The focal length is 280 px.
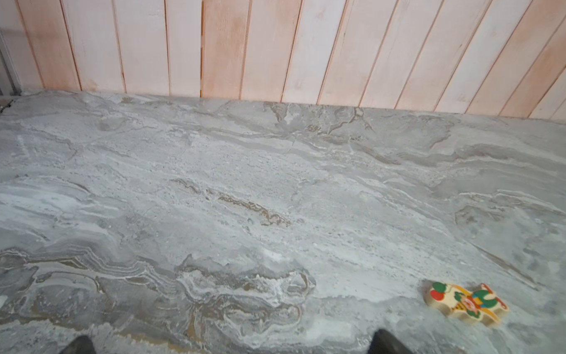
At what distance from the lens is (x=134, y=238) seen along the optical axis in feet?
0.690

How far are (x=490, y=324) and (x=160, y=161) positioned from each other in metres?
0.313

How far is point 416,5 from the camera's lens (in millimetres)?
463

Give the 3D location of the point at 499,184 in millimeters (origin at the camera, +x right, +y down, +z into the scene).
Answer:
(255, 10, 394)

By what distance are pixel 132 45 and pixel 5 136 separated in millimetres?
203

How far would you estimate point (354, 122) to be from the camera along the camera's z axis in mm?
442

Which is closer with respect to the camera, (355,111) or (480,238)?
(480,238)

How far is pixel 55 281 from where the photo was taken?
16.9 cm

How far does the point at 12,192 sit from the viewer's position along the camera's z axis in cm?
21.2

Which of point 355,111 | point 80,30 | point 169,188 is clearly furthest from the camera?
point 355,111

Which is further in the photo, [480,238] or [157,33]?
[157,33]

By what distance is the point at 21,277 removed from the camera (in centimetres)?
16.4

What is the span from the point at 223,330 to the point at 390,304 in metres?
0.128

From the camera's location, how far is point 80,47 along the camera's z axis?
1.189 feet

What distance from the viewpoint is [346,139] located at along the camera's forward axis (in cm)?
40.2

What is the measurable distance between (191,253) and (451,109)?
56.0 centimetres

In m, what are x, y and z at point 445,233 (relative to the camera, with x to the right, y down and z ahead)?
(0.152, 0.052, 0.303)

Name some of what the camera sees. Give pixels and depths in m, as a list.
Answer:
- table [230, 189]: 0.278 m
